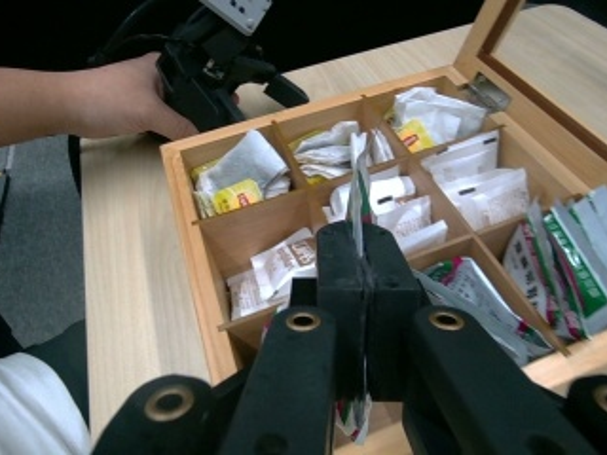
closest to cam between the wooden divider at x=258, y=215 and the spot at pixel x=239, y=330? Reply in plain English.
Closer: the spot at pixel x=239, y=330

The spot at pixel x=35, y=201 vs the spot at pixel x=171, y=355, which is nearer the lens? Reply in plain English.
Should be the spot at pixel x=171, y=355.

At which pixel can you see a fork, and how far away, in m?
I don't see a fork.

